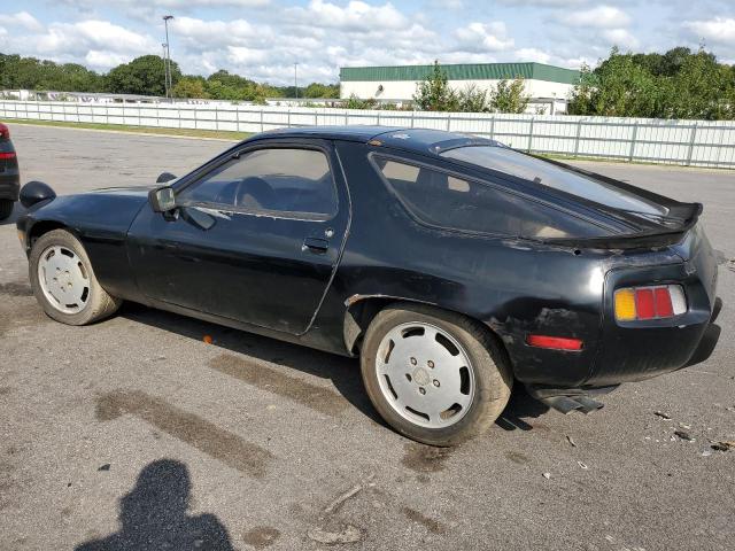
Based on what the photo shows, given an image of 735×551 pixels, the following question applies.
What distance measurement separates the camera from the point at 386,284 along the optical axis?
9.95 ft

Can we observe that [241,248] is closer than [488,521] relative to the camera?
No

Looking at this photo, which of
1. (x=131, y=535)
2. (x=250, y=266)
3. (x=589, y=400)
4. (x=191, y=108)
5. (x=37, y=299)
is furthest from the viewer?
(x=191, y=108)

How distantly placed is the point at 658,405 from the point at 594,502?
118cm

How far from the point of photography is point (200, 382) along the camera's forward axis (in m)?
3.73

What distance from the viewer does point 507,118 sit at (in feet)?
91.2

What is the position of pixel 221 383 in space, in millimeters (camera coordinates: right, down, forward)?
(-883, 655, 3729)

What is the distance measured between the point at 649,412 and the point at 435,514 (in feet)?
5.34

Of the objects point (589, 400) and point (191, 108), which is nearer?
point (589, 400)

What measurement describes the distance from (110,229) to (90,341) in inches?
32.4

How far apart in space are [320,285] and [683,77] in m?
32.8

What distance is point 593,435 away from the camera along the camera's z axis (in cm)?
325

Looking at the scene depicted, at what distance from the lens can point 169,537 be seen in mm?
2396

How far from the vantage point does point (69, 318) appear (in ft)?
15.0

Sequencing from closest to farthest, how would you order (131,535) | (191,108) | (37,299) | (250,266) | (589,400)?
(131,535), (589,400), (250,266), (37,299), (191,108)

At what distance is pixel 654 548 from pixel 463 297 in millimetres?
1241

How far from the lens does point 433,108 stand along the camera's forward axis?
34.8 meters

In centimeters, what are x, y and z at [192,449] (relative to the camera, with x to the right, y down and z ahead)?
(-85, 85, 301)

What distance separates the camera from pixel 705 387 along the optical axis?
3859mm

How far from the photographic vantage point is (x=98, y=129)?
3641 centimetres

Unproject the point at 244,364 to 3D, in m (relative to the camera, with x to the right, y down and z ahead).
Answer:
(-0.80, 0.58, 4.02)

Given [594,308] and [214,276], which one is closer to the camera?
[594,308]

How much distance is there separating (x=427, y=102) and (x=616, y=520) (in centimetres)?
3448
